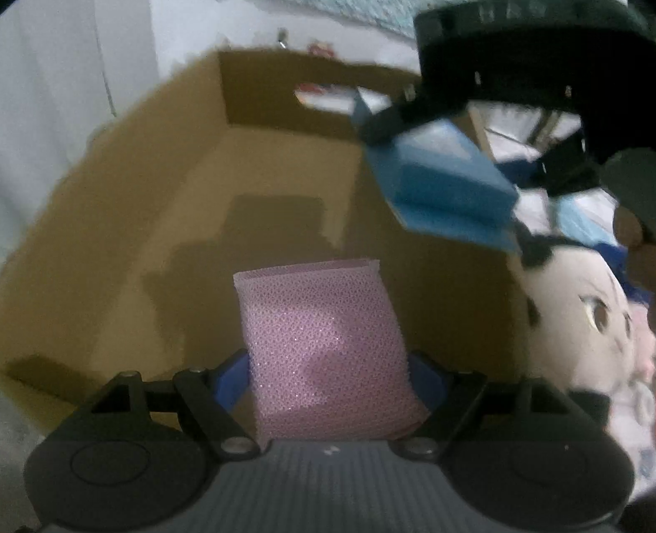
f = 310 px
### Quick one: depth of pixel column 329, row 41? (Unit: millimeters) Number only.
1319

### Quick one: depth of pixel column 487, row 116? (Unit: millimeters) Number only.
1341

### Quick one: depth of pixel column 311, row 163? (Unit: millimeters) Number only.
319

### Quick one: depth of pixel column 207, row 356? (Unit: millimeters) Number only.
204

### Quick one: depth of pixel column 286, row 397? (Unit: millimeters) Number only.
125

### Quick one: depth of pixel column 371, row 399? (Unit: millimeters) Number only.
127

